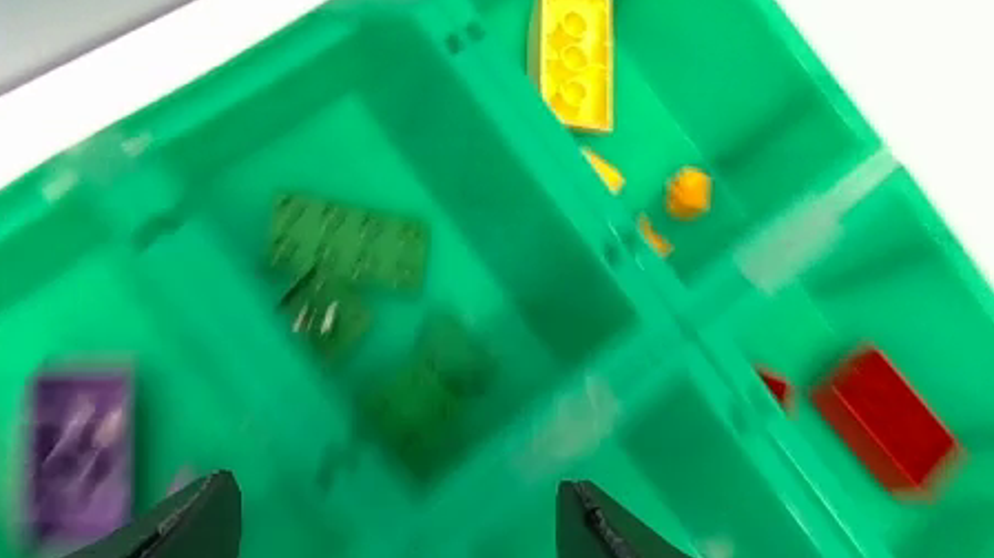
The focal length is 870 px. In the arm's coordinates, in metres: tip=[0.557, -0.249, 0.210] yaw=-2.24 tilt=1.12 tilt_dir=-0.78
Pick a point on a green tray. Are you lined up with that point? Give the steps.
Green tray: pixel (384, 494)
Where the gripper would land if lowered straight down: (322, 535)
Error right in the picture ≈ 0.017 m
Error up in the picture ≈ 0.012 m
Picture right, in the arm's axes = (cos(yaw), sin(yaw)) = (cos(-2.24), sin(-2.24)) = (-0.620, -0.784)
Picture up, in the arm's axes = (-sin(yaw), cos(yaw)) = (0.784, -0.620)
Move = error right · picture right + error up · picture up = 0.017 · (-0.620, -0.784) + 0.012 · (0.784, -0.620) = (-0.001, -0.021) m
New position = tip + move = (0.557, -0.249) + (-0.001, -0.021) = (0.556, -0.270) m
Length of the move = √((-0.001)² + (-0.021)²) = 0.021 m
Lined up (within 0.02 m)? 0.021 ≥ 0.02, so no
